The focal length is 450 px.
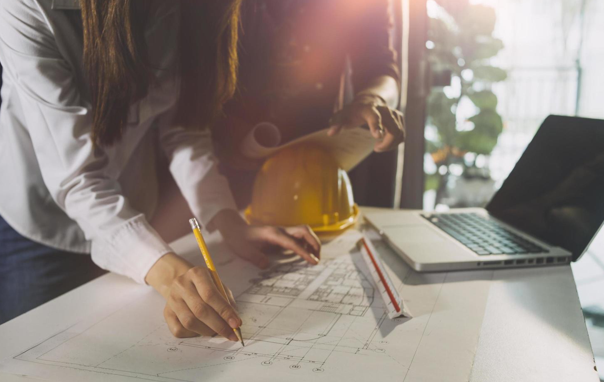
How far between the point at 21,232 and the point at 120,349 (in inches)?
16.6

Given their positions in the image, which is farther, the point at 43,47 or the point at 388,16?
the point at 388,16

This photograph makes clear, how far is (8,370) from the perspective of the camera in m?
0.46

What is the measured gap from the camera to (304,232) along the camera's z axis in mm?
785

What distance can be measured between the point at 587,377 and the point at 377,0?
994 mm

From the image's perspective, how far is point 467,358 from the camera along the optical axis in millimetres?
463

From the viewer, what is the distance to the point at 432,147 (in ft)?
6.91

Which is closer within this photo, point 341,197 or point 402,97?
point 341,197

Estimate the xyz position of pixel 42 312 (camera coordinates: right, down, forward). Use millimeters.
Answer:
(-348, 163, 596)

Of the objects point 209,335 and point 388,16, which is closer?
point 209,335

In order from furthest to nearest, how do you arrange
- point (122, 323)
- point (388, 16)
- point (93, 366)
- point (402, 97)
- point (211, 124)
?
point (402, 97), point (388, 16), point (211, 124), point (122, 323), point (93, 366)

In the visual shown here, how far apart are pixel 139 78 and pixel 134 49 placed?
0.06 meters

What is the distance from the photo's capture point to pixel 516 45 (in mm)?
2015

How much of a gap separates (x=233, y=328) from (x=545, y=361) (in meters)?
0.33

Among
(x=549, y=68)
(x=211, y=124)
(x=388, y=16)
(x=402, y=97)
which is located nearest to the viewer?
(x=211, y=124)

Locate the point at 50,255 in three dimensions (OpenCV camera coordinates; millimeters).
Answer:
(-465, 120, 822)

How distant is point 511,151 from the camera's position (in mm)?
2303

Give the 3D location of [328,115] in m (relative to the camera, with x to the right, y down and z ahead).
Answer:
(0.07, -0.21, 1.21)

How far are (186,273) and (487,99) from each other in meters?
1.83

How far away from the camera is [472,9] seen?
184 centimetres

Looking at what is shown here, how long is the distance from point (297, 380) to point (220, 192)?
1.71 ft

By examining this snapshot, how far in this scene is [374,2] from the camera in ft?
3.78

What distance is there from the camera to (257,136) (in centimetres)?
92
